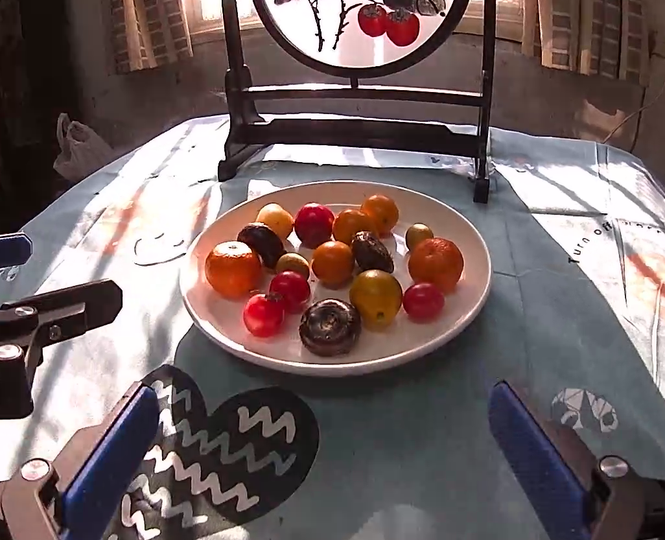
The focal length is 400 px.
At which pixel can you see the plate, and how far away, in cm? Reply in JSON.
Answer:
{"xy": [468, 296], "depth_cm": 29.1}

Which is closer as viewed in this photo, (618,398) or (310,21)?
(618,398)

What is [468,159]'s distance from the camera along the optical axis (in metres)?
0.55

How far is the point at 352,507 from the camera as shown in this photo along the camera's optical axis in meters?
0.19

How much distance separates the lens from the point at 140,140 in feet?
4.55

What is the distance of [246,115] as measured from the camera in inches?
21.82

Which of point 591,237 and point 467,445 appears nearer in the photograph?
point 467,445

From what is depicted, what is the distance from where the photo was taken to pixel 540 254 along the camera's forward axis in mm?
344

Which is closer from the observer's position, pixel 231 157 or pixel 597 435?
pixel 597 435

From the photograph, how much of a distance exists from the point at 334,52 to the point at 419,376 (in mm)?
416

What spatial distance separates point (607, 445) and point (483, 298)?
13.5 cm

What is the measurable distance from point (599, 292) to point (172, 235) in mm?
434

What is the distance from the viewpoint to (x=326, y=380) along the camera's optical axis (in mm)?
266

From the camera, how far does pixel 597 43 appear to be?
2.139 feet

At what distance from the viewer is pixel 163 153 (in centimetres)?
62.2

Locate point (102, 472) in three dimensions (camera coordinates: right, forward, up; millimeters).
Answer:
(-51, 70, -45)

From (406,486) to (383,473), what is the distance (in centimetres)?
1.6

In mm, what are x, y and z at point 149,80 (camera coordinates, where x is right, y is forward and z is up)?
(-667, 1233, 696)
